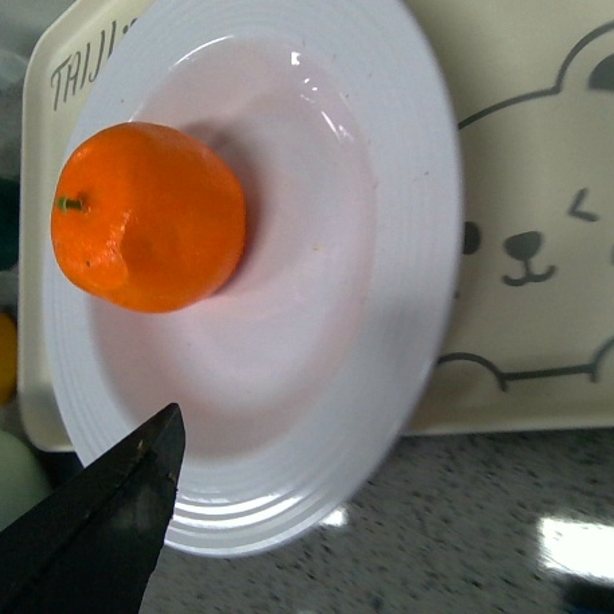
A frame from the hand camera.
[request] For the TCP to reach the plate at column 302, row 70, what translation is needed in the TCP frame in millimeters?
[reply] Looks like 27mm left, 44mm up and 138mm forward.
[request] How far left/right must the TCP travel to sit in line with the orange in millimeters?
[reply] 77mm left, approximately.
[request] Would a 70mm advance of the TCP along its approach vector fall short of the orange? True or false?
[reply] True.
[request] up or down, gripper frame, gripper line to the orange, how far
(in millimeters)
[reply] Estimate: 4mm up.
